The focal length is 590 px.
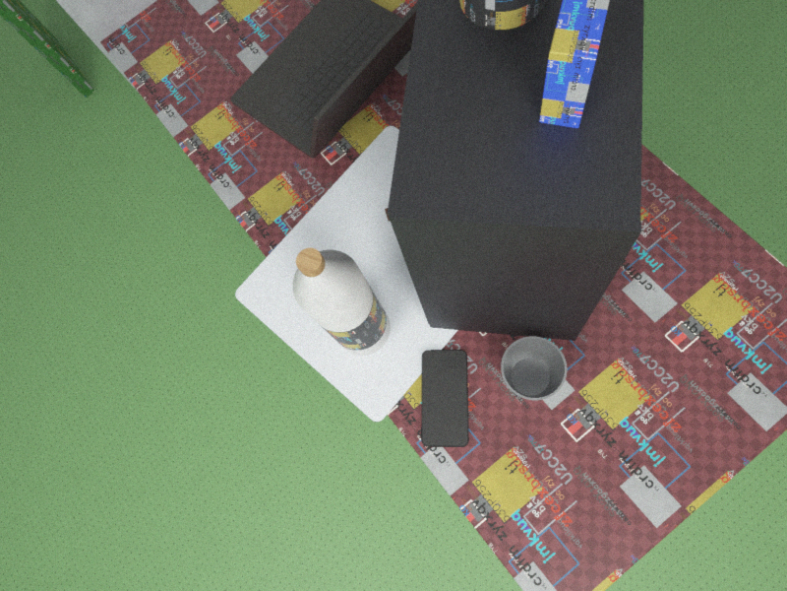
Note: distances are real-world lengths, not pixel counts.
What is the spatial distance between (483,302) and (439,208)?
0.836 ft

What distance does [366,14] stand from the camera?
1.131 meters

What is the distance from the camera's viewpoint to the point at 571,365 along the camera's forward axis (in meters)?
0.891

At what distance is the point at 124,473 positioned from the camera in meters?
1.769

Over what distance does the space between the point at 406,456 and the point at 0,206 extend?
1713 millimetres

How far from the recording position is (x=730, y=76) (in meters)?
1.860

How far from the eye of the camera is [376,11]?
113.1 centimetres

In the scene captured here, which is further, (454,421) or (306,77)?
(306,77)

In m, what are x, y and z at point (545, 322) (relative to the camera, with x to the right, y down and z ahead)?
(0.211, 0.038, 0.825)

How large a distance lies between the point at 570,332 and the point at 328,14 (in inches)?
30.11

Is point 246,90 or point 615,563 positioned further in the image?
point 246,90

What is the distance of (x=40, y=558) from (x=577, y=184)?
1.900 m

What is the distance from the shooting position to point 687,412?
0.847 metres

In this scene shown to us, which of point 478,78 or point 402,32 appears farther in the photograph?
point 402,32

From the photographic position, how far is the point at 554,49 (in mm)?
467

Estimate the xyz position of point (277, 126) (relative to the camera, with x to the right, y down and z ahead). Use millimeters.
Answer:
(-212, -309, 1086)

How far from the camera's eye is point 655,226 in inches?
36.83
